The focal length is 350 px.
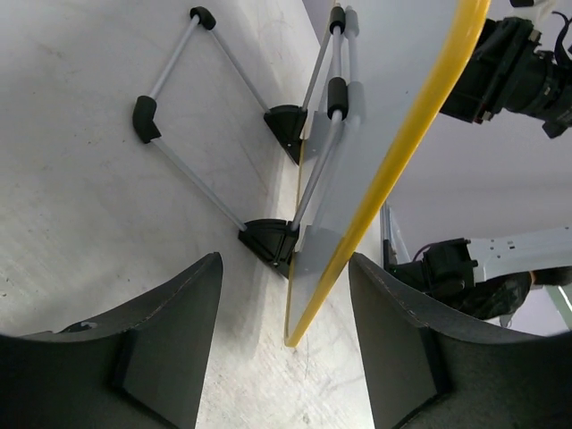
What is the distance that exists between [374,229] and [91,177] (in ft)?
1.968

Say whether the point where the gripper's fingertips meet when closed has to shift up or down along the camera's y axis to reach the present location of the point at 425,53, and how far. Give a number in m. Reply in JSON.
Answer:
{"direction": "up", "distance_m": 0.061}

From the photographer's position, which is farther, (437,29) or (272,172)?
(272,172)

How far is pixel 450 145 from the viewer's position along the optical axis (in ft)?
2.644

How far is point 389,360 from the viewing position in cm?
9.1

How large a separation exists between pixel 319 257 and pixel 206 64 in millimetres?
190

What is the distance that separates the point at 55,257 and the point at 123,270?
0.030m

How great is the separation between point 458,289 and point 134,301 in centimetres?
61.2

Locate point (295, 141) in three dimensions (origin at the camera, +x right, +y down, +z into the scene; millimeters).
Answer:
(7, -81, 364)

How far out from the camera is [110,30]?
187 millimetres

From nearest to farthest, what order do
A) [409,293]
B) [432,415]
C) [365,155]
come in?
[432,415] → [409,293] → [365,155]

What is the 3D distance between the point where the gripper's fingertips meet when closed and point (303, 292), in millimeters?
45

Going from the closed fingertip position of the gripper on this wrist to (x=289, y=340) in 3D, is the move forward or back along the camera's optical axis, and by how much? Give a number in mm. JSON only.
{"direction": "forward", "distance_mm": 54}

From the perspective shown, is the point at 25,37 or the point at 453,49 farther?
the point at 25,37

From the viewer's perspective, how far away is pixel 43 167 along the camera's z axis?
13.7 centimetres

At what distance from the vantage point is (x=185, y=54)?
247 millimetres

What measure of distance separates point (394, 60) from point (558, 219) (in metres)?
0.983

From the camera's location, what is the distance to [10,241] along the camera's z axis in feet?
0.393

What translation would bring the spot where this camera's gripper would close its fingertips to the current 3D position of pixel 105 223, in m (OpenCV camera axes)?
(-0.080, -0.015, 0.005)

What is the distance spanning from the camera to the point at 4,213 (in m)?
0.121

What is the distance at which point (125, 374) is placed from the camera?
6.2 cm

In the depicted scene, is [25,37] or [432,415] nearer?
[432,415]

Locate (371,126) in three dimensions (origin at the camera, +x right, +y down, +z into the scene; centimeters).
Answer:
(3.0, -3.4, 12.6)

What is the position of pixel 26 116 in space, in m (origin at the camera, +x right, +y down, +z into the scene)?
(-0.103, -0.041, 0.136)

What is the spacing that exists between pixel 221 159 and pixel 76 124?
0.111 metres

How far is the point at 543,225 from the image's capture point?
0.882m

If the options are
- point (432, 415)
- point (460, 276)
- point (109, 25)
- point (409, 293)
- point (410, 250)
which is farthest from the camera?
point (410, 250)
